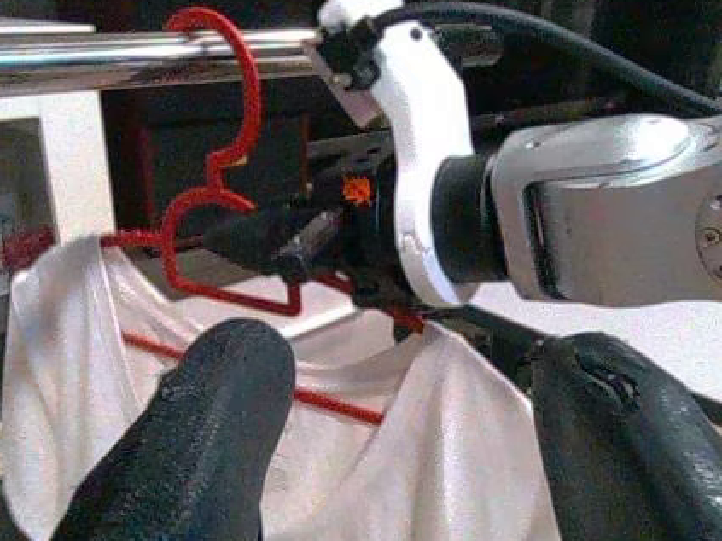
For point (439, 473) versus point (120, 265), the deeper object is point (120, 265).
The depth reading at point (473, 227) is 9 inches.
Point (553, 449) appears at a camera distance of 4 inches.
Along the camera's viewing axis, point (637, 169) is 8 inches out.
